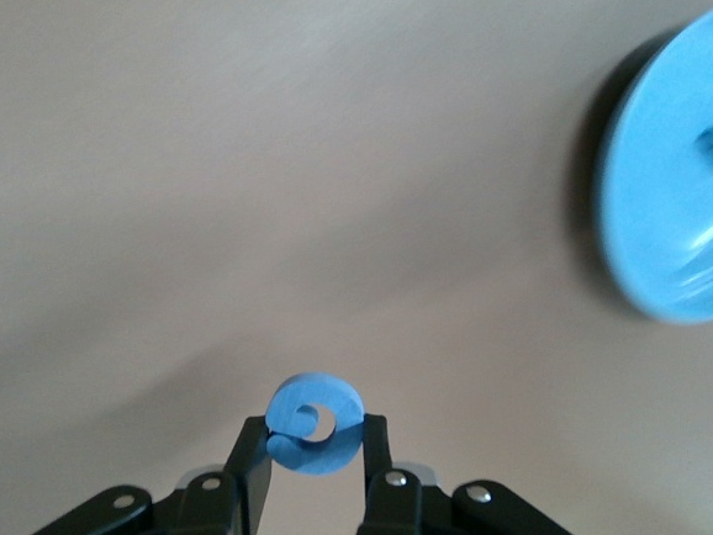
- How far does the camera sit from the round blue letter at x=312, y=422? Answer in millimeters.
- roughly 149 millimeters
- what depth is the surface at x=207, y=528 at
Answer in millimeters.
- roughly 92 millimeters
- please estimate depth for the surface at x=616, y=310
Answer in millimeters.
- roughly 333 millimeters
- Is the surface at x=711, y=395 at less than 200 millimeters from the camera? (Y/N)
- N
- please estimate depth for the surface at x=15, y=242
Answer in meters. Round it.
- roughly 0.21 meters
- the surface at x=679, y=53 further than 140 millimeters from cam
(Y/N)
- Y
